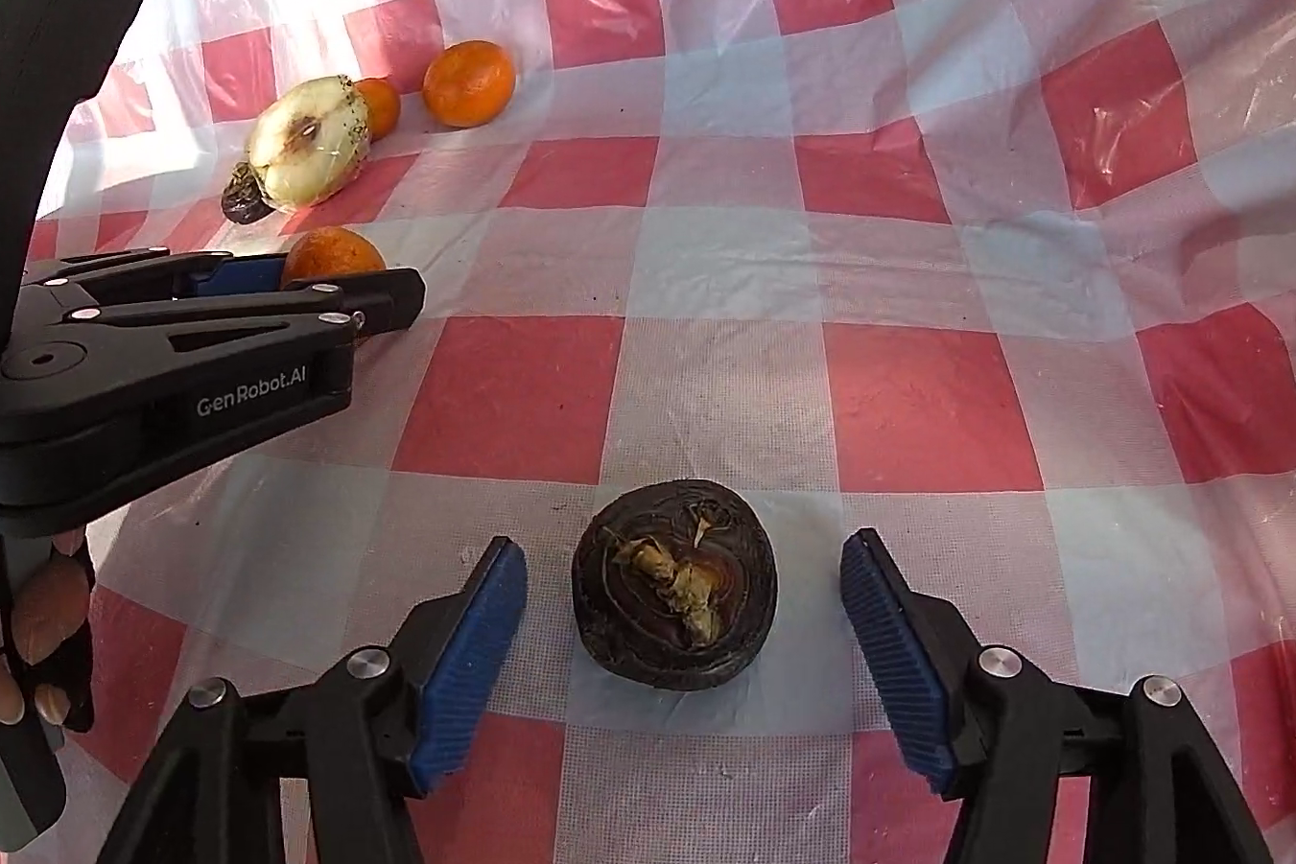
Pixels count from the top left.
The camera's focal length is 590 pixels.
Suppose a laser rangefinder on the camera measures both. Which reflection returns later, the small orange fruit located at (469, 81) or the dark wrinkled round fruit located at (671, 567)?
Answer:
the small orange fruit
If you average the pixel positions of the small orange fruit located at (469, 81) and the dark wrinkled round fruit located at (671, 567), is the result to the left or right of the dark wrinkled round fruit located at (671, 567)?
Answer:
left
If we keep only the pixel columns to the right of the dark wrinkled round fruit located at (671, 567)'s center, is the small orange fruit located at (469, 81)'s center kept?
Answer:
no
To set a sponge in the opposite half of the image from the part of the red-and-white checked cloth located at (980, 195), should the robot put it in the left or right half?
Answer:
left
